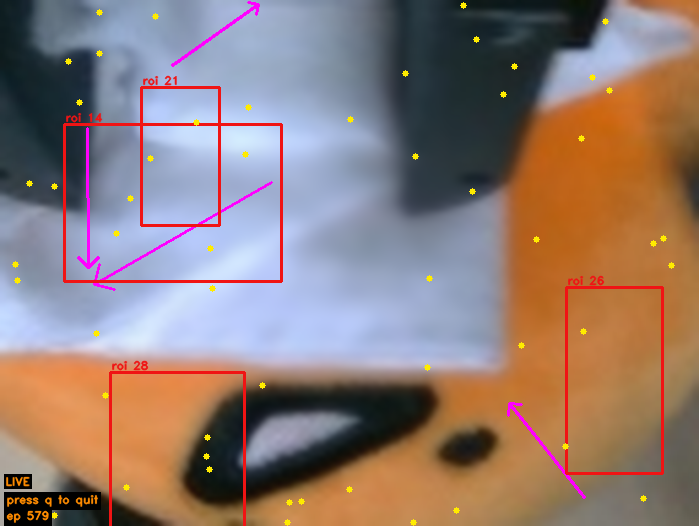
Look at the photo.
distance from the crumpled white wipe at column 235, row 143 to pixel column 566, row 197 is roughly 29 millimetres
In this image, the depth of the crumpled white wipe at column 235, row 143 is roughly 93 millimetres.
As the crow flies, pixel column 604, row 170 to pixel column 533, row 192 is 6 millimetres.
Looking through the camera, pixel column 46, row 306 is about 95 millimetres away.
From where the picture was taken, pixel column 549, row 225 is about 101 millimetres away.
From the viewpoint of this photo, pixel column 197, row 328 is 94 millimetres away.
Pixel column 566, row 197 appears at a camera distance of 100 millimetres.
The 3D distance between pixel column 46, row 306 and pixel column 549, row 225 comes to 43 millimetres.
